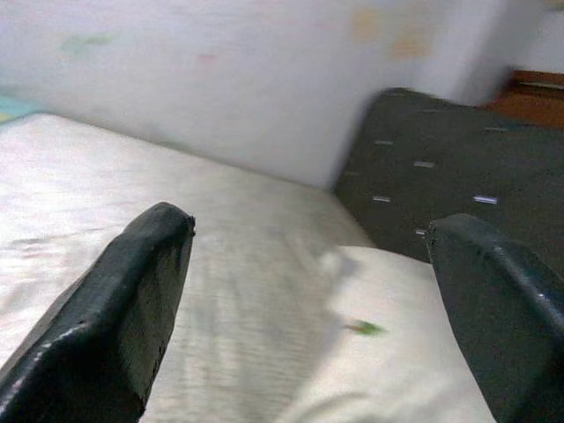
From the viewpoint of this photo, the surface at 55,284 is 616 mm away.
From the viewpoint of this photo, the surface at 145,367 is 73 mm away.
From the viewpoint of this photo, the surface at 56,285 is 612 mm away.
